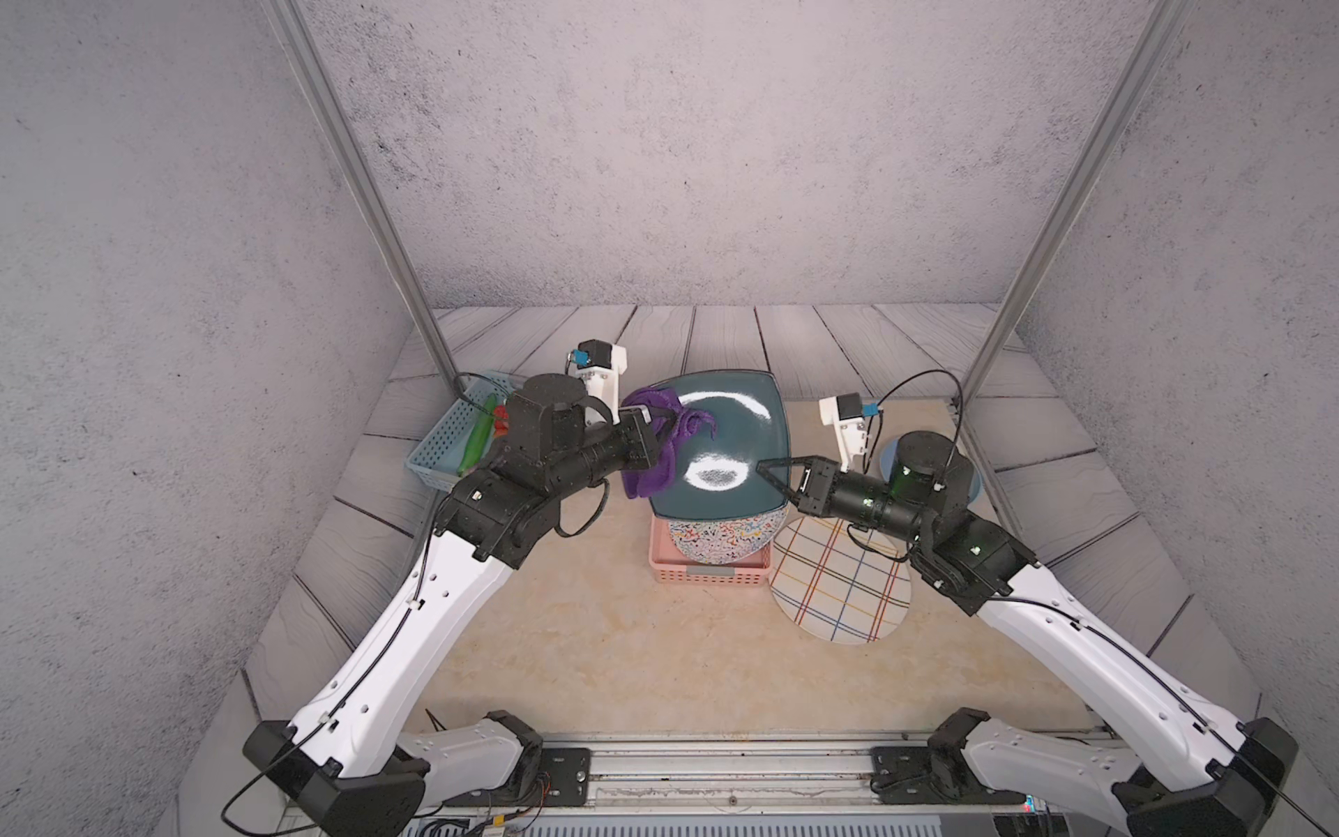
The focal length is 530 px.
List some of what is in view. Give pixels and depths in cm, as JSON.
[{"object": "pink perforated plastic basket", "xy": [667, 561], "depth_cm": 97.0}]
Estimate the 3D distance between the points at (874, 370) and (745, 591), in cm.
61.5
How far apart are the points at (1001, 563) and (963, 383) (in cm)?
85.0
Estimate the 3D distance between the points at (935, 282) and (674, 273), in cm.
51.4
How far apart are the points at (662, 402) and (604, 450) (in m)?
0.129
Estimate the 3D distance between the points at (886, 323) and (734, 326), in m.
0.322
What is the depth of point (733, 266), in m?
1.016
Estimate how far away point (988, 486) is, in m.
1.103
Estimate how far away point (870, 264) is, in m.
1.013
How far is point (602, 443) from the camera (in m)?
0.550
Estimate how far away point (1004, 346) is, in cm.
112.1
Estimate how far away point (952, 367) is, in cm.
120.5
